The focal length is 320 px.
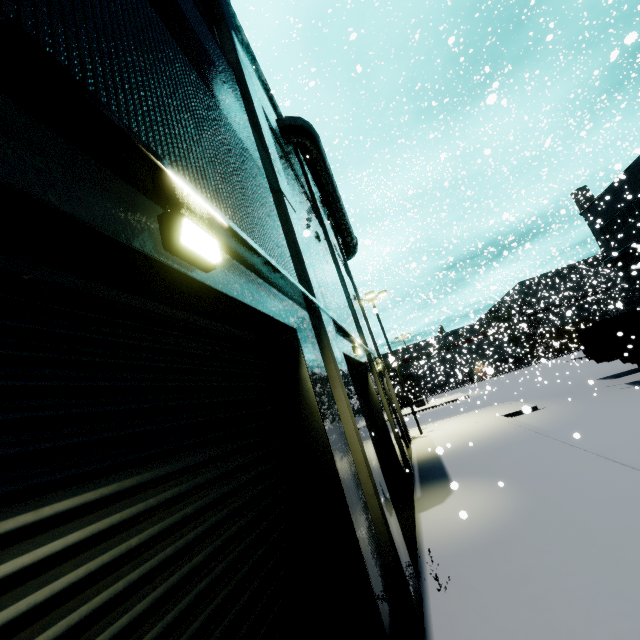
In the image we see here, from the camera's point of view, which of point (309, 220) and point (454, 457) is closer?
point (309, 220)

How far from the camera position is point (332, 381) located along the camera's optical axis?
5230 mm

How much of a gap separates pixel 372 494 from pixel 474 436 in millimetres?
12851

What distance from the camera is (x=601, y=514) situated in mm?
5816

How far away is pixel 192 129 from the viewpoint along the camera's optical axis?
11.2ft

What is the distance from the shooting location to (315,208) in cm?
1505

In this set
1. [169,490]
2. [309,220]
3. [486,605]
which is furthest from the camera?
[309,220]

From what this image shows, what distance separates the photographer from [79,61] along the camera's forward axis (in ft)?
6.44

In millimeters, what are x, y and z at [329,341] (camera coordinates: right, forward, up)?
(161, 5414, -364)

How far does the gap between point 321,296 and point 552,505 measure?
651 centimetres

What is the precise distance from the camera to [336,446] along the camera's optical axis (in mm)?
4301

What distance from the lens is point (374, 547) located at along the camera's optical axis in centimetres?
430

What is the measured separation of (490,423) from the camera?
17.2m

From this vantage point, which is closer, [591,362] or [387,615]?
[387,615]

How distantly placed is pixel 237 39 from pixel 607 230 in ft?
132

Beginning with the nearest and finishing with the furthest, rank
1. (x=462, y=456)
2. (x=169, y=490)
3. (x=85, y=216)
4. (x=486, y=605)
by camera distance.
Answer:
(x=85, y=216) → (x=169, y=490) → (x=486, y=605) → (x=462, y=456)

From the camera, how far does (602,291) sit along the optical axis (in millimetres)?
59750

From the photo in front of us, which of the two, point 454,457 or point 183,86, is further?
point 454,457

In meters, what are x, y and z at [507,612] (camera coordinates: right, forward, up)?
(2.51, 4.29, -3.92)

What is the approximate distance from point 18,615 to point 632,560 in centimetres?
681

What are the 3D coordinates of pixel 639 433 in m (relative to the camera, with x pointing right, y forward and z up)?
(9.88, 9.89, -3.51)

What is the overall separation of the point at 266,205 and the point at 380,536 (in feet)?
17.9

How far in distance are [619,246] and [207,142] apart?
42.4 metres
